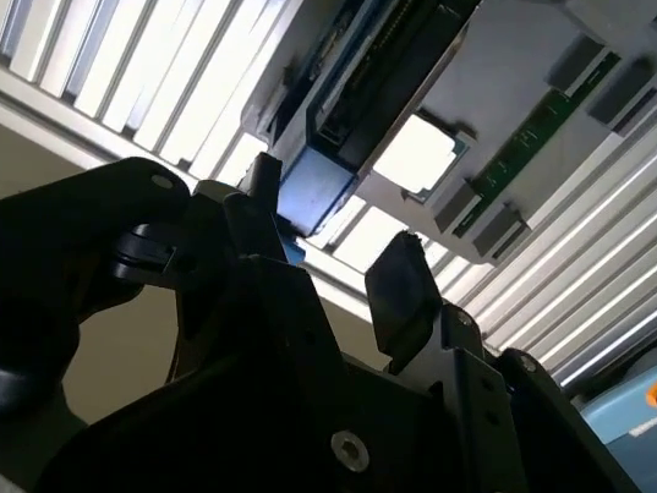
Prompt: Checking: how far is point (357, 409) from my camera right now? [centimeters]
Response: Around 7.3 centimeters.

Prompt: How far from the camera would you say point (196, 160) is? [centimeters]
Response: Around 31.9 centimeters.

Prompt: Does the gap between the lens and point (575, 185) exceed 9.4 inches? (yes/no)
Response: Yes.

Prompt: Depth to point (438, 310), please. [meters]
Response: Around 0.126 meters.

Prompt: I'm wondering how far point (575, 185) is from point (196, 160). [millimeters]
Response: Around 258 millimeters.

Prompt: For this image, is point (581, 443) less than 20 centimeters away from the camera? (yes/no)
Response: Yes.

